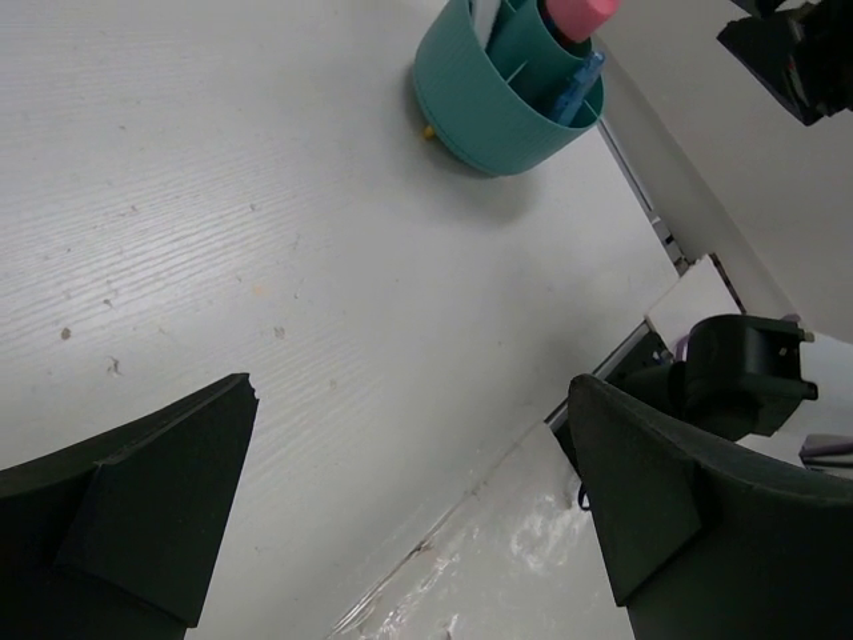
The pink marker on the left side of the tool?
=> No.
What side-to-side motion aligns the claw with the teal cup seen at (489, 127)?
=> 5.1 centimetres to the right.
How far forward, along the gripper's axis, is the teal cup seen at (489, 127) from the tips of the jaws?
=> 28.1 centimetres.
